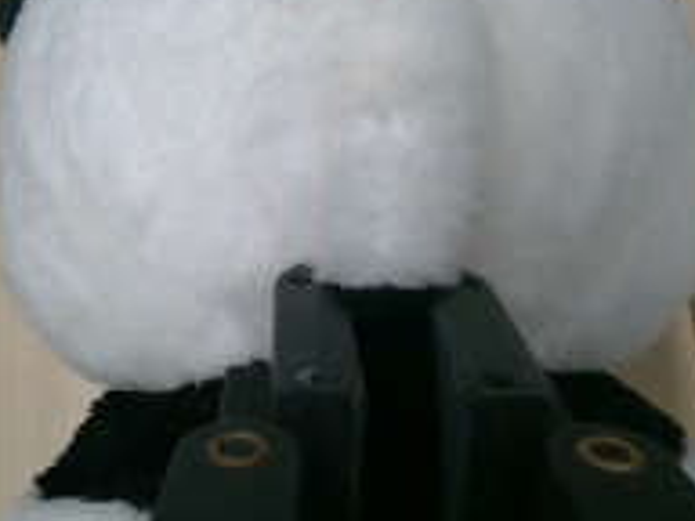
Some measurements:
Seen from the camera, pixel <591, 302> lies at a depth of 12.3 cm.
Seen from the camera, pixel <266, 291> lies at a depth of 10.2 cm.
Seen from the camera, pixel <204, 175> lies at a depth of 10.2 cm.
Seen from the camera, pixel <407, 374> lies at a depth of 9.3 cm.
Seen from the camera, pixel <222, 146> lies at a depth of 10.2 cm.
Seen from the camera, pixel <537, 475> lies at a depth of 7.1 cm.
